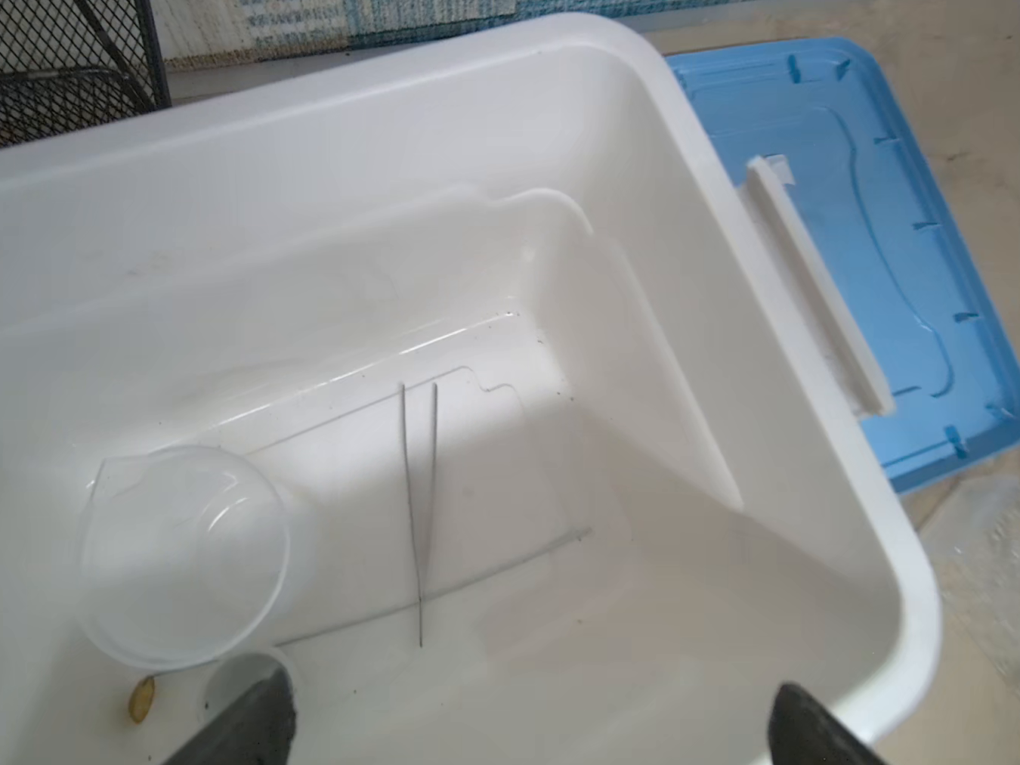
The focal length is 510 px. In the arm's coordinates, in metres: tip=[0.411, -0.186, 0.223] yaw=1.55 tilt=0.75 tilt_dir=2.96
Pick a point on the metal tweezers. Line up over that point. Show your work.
Metal tweezers: at (418, 510)
Going straight down, the gripper lands at: (472, 619)
Error right in the image ≈ -0.033 m
Error up in the image ≈ 0.057 m
Image right, in the arm's axes = (cos(yaw), sin(yaw)) = (cos(1.55), sin(1.55)) = (0.021, 1.000)
Image up, in the arm's axes = (-sin(yaw), cos(yaw)) = (-1.000, 0.021)
Move = error right × image right + error up × image up = -0.033 × (0.021, 1.000) + 0.057 × (-1.000, 0.021) = (-0.058, -0.032) m
New position = tip + move = (0.411, -0.186) + (-0.058, -0.032) = (0.353, -0.218) m
Distance to move = √((-0.058)² + (-0.032)²) = 0.066 m
Lined up before the move (within 0.02 m)? 0.066 ≥ 0.02, so no
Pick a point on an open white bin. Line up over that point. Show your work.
Open white bin: at (304, 102)
Going straight down, the gripper lands at: (472, 619)
Error right in the image ≈ -0.062 m
Error up in the image ≈ 0.155 m
Image right, in the arm's axes = (cos(yaw), sin(yaw)) = (cos(1.55), sin(1.55)) = (0.021, 1.000)
Image up, in the arm's axes = (-sin(yaw), cos(yaw)) = (-1.000, 0.021)
Move = error right × image right + error up × image up = -0.062 × (0.021, 1.000) + 0.155 × (-1.000, 0.021) = (-0.156, -0.059) m
New position = tip + move = (0.411, -0.186) + (-0.156, -0.059) = (0.255, -0.245) m
Distance to move = √((-0.156)² + (-0.059)²) = 0.167 m
Lined up before the move (within 0.02 m)? 0.167 ≥ 0.02, so no
